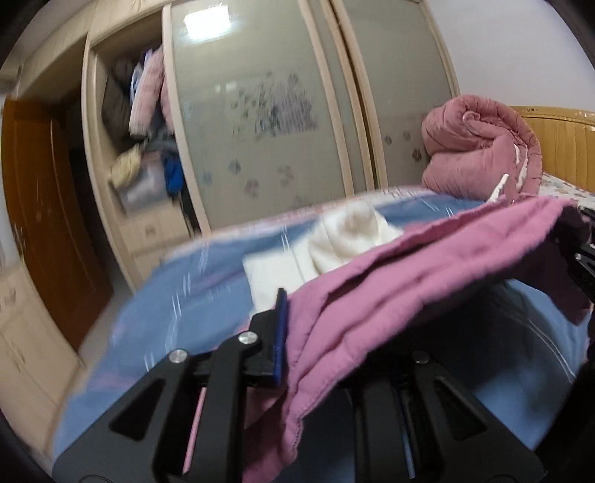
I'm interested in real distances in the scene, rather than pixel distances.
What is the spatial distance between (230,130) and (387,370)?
1.098 meters

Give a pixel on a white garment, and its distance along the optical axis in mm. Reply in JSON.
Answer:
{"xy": [345, 237], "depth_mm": 354}

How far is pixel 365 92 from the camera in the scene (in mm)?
1009

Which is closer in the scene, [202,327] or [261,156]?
[202,327]

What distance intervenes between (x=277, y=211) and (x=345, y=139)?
0.515m

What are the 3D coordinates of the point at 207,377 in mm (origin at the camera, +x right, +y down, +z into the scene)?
(-30, 47, 61)

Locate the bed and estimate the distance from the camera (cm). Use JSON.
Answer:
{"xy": [179, 297], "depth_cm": 51.7}

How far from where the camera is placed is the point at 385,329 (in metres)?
0.062

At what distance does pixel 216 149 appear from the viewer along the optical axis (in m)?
0.968

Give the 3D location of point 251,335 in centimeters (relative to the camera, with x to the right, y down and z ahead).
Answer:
(-1.6, 3.5, 7.5)

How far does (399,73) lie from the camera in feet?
3.233

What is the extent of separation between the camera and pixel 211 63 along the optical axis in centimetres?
81.3

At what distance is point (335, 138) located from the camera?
41.89 inches

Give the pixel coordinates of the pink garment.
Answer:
(390, 275)

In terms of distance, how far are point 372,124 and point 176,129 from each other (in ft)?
3.256

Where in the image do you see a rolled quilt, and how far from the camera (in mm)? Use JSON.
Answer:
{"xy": [480, 148], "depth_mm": 705}

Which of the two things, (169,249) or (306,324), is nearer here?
(306,324)

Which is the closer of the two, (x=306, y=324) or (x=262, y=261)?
(x=306, y=324)

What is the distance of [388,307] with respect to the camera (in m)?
0.068

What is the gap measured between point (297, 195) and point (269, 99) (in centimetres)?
49.9

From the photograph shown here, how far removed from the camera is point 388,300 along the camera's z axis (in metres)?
0.070
